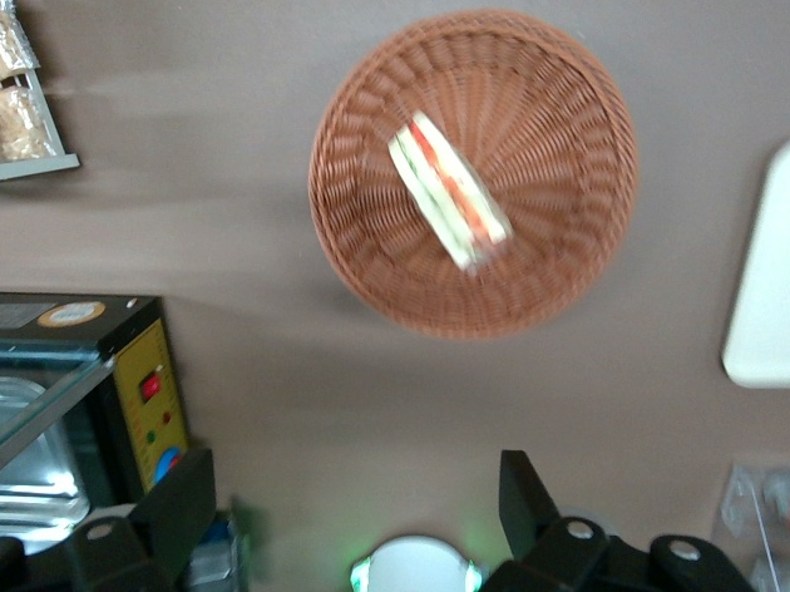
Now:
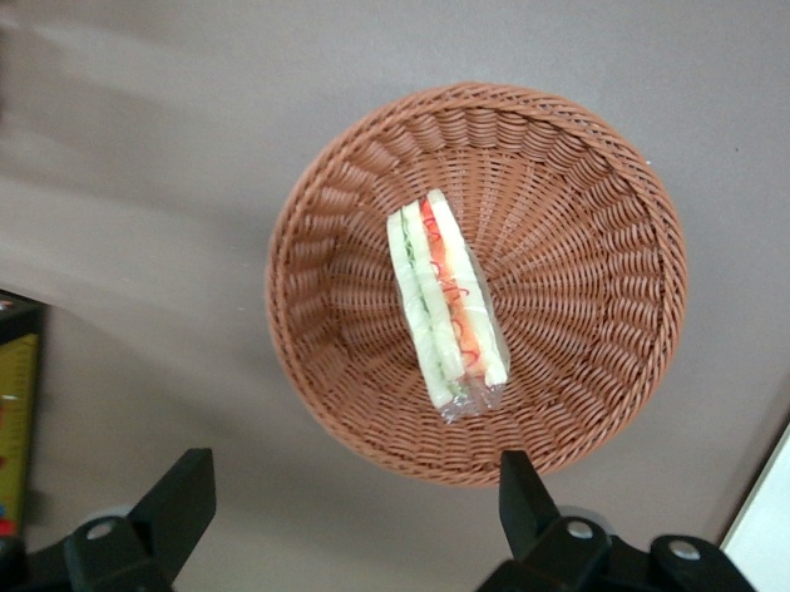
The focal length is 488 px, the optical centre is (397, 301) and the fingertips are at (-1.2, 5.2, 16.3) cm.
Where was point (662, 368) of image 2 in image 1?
[631, 195]
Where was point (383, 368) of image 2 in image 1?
[421, 264]
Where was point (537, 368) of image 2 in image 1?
[540, 229]
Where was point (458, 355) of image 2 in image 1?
[466, 226]
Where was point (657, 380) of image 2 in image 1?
[630, 206]
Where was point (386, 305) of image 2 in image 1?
[408, 215]
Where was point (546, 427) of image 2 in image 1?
[559, 273]
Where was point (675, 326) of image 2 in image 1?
[631, 160]
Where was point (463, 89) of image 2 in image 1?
[416, 30]
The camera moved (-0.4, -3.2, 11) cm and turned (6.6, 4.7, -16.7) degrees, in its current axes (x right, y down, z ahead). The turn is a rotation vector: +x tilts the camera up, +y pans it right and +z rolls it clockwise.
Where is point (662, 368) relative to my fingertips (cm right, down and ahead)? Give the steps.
Match in image 1: (631, 195)
Lens distortion: small
Corrected for the turn = (631, 195) rotated by (-6.6, -4.7, 16.7) degrees = (593, 317)
Disparity in x = 593 − 662 = -69 px
Pixels from centre = 593 − 397 = 196 px
Depth = (focal length × move right − pixels from centre × move ahead) ÷ disparity = (488 × (-0.4) − 196 × 11) ÷ (-69) = (-195.2 − 2156) ÷ (-69) = -2351.2 ÷ (-69) = 34.1 cm
Right of the camera ≈ 18.7 cm
Down from the camera ≈ 4.7 cm
From the fingertips = (right, down, depth) − fingertips = (18.7, 4.7, 34.1) − (-1.2, 5.2, 16.3) = (19.9, -0.5, 17.8) cm
Between the fingers? no
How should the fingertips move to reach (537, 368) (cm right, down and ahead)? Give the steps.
Match in image 1: (540, 229)
Lens distortion: small
Corrected for the turn = (540, 229) rotated by (-6.6, -4.7, 16.7) degrees = (503, 323)
Disparity in y = 323 − 368 = -45 px
Pixels from centre = 323 − 301 = 22 px
Depth = (focal length × move down − pixels from centre × move ahead) ÷ disparity = (488 × (-3.2) − 22 × 11) ÷ (-45) = (-1561.6 − 242) ÷ (-45) = -1803.6 ÷ (-45) = 40.1 cm
Right of the camera = (x − centre x) × depth ÷ focal length = (537 − 397) × 40.1 ÷ 488 = 11.5 cm
Down from the camera = (y − centre y) × depth ÷ focal length = (368 − 301) × 40.1 ÷ 488 = 5.5 cm
From the fingertips = (right, down, depth) − fingertips = (11.5, 5.5, 40.1) − (-1.2, 5.2, 16.3) = (12.7, 0.3, 23.8) cm
Between the fingers? no
